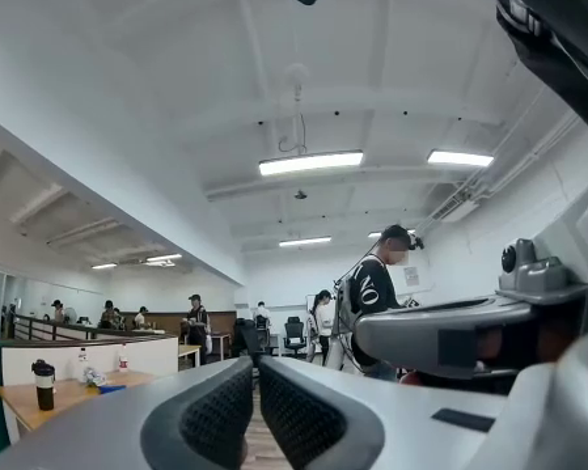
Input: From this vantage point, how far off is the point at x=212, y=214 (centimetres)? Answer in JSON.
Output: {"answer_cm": 357.8}
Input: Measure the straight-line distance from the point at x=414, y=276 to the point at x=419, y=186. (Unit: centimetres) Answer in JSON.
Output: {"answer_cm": 285.1}
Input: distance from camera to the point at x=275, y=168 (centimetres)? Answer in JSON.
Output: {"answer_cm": 217.4}
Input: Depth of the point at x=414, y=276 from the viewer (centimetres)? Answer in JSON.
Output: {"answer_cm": 559.3}
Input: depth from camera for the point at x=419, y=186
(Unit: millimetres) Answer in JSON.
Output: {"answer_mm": 4044}
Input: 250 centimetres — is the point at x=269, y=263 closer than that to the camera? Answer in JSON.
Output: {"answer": false}
